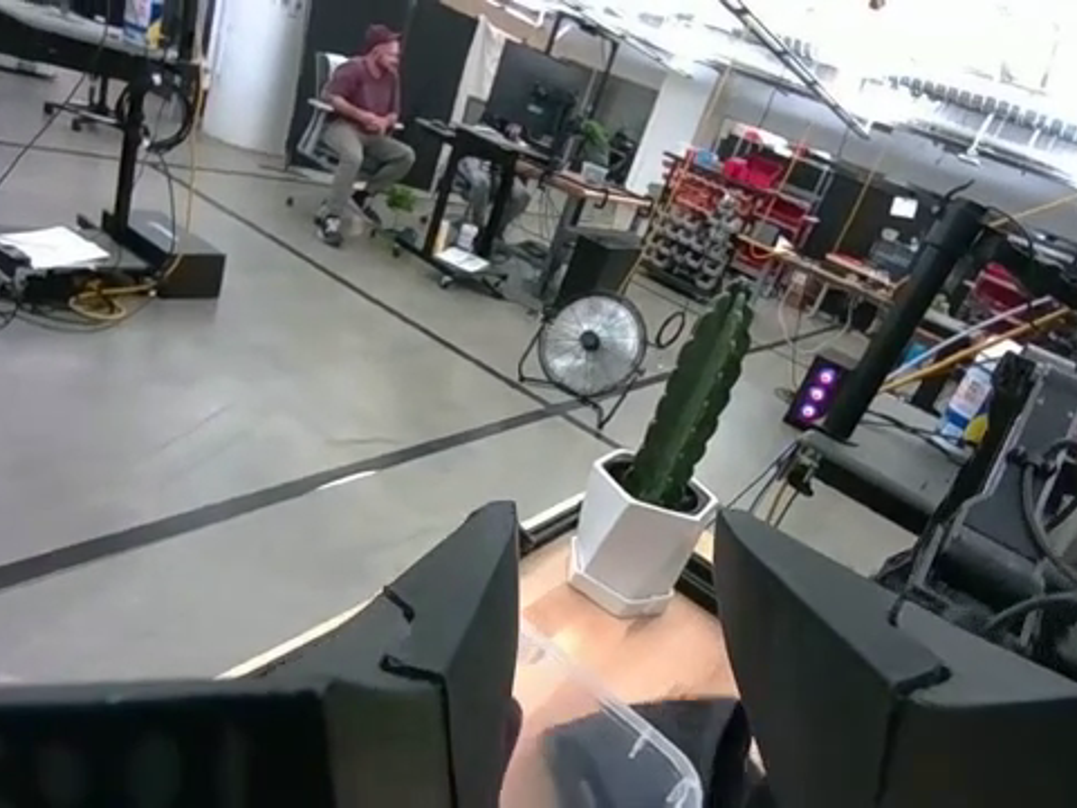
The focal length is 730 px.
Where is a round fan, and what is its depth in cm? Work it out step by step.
Pixel: (591, 335)
Edge pixels: (544, 370), (641, 321)
Apparent size = √((641 - 544)² + (370 - 321)²) = 109 px
Actual size ≈ 54.4 cm
Depth = focal length × actual size / apparent size = 730 × 54.4 / 109 = 364.3 cm
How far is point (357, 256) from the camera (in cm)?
485.2
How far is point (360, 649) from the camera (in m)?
0.064
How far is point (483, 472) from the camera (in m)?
2.872
